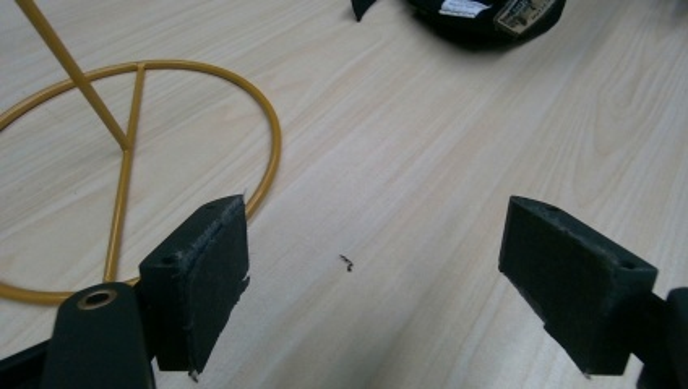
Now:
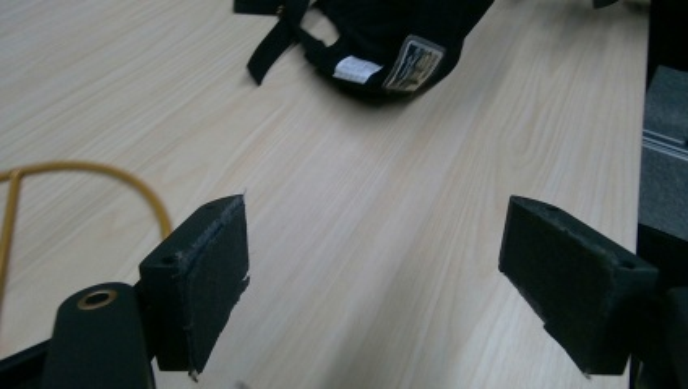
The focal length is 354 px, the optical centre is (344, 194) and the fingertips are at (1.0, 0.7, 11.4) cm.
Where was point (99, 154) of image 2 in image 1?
[213, 59]
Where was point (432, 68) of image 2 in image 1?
[544, 9]
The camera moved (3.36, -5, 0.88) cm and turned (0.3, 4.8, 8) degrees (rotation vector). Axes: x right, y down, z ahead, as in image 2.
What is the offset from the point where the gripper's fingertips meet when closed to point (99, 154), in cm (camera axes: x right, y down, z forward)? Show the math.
Match in image 1: (213, 59)
Lens distortion: small
Corrected for the turn = (213, 59) rotated by (-0.3, -4.8, -8) degrees = (160, 78)
Parallax in y = 78 − 154 = -76 px
Pixels from centre = 78 − 194 = -116 px
Depth = (focal length × move down − pixels from centre × move ahead) ÷ parallax = (354 × (-5) − (-116) × 0.88) ÷ (-76) = (-1770 − (-102.08)) ÷ (-76) = -1667.92 ÷ (-76) = 21.9 cm
Right of the camera ≈ -15.3 cm
Down from the camera ≈ -2.5 cm
Offset = (right, down, depth) − fingertips = (-15.3, -2.5, 21.9) − (1.0, 0.7, 11.4) = (-16.3, -3.2, 10.5) cm
Is that point where the fingertips would close? no
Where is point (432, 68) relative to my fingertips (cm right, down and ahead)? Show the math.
Match in image 1: (544, 9)
Lens distortion: small
Corrected for the turn = (544, 9) rotated by (-0.3, -4.8, -8) degrees = (480, -4)
Parallax in y = -4 − 68 = -72 px
Pixels from centre = -4 − 194 = -198 px
Depth = (focal length × move down − pixels from centre × move ahead) ÷ parallax = (354 × (-5) − (-198) × 0.88) ÷ (-72) = (-1770 − (-174.24)) ÷ (-72) = -1595.76 ÷ (-72) = 22.2 cm
Right of the camera = (x − centre x) × depth ÷ focal length = (432 − 344) × 22.2 ÷ 354 = 5.5 cm
Down from the camera = (y − centre y) × depth ÷ focal length = (68 − 194) × 22.2 ÷ 354 = -7.9 cm
Offset = (right, down, depth) − fingertips = (5.5, -7.9, 22.2) − (1.0, 0.7, 11.4) = (4.5, -8.6, 10.8) cm
Is that point where the fingertips would close? no
